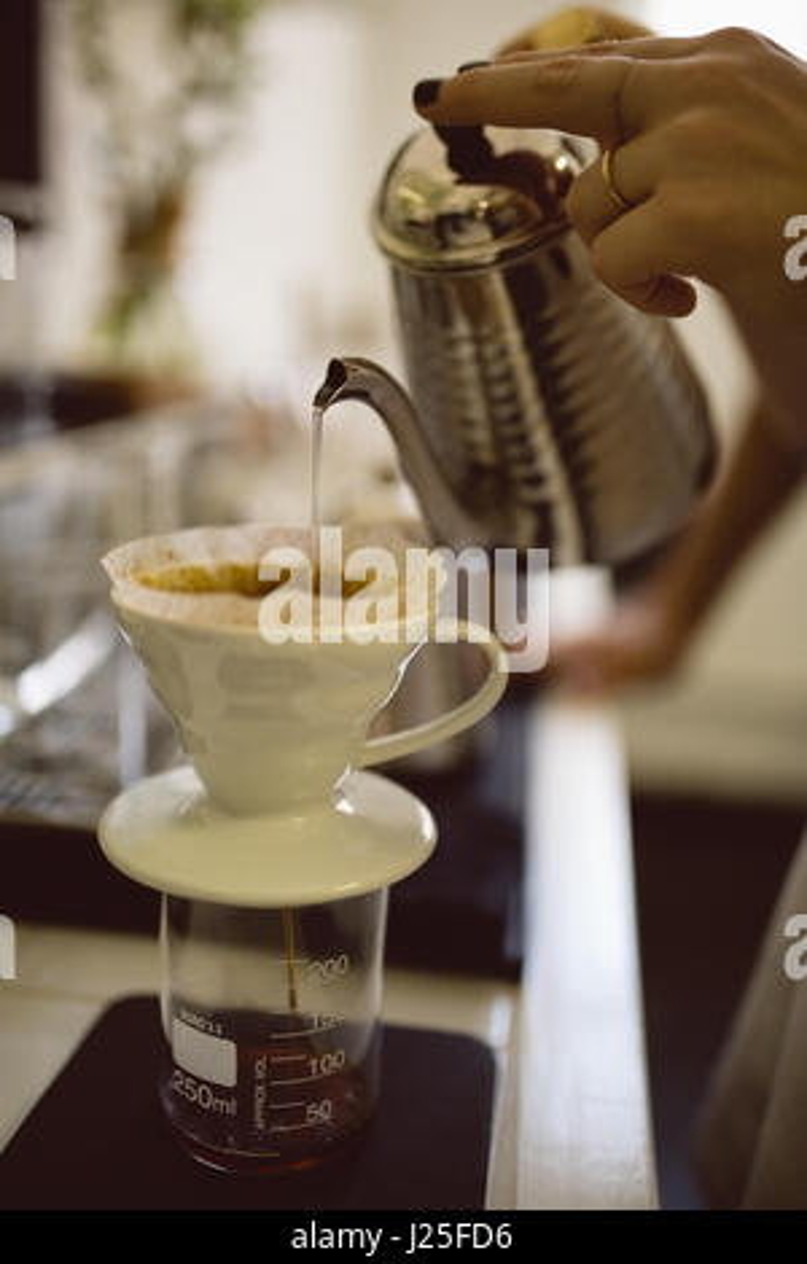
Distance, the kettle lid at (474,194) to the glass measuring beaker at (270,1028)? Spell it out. twenty-nine centimetres
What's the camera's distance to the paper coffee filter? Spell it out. sixty centimetres
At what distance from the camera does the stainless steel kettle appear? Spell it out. sixty-eight centimetres
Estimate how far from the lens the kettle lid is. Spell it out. sixty-five centimetres
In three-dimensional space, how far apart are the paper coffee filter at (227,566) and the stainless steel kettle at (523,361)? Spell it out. fifteen centimetres
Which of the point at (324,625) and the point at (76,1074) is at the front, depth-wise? the point at (324,625)
